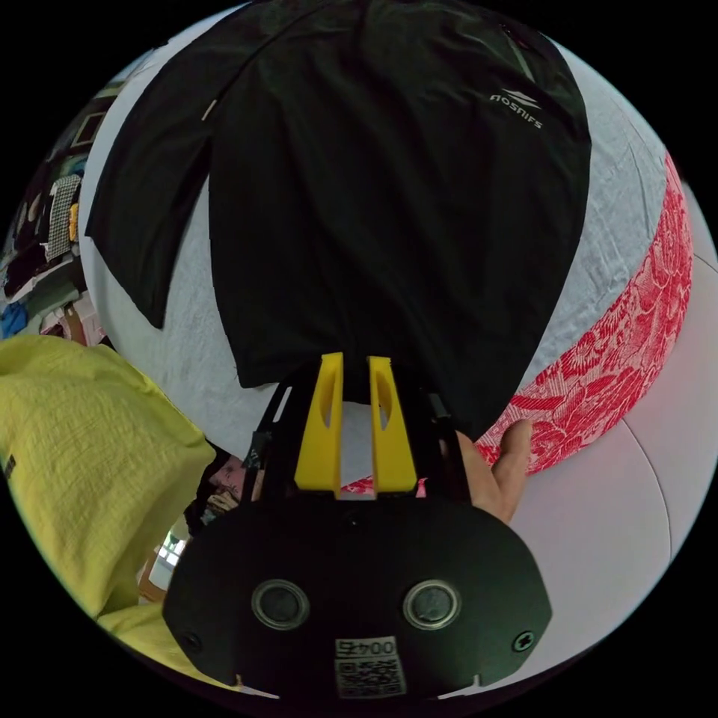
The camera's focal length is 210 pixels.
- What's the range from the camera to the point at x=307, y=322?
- 24.7 centimeters
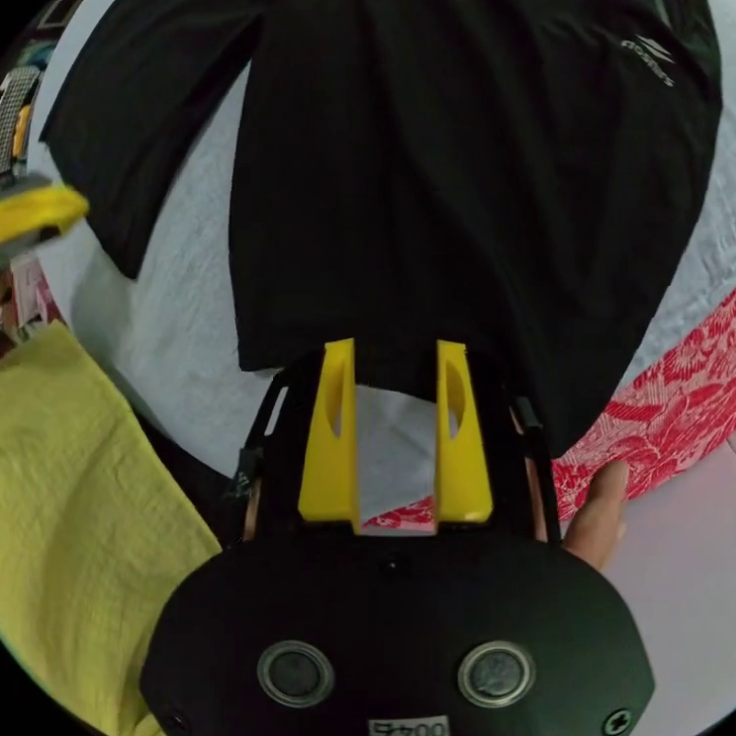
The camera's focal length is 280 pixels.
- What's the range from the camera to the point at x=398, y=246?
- 21.4 centimeters
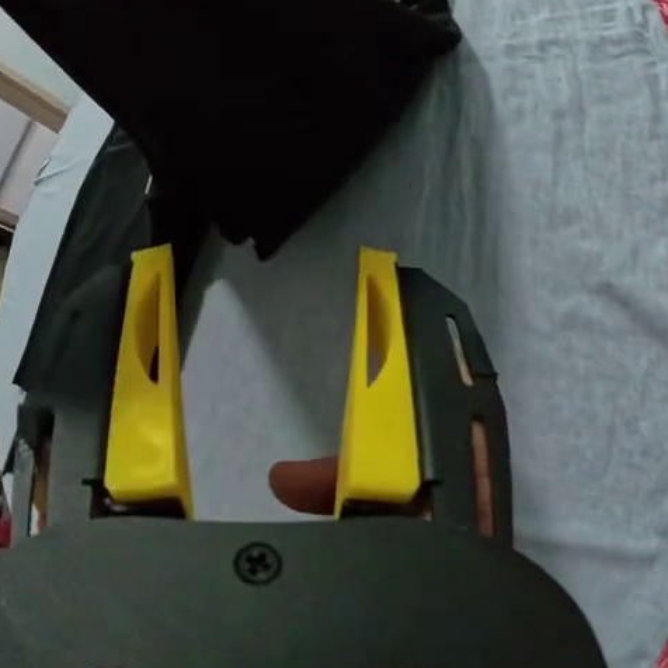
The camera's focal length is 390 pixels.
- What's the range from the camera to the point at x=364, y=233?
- 40.8 centimeters
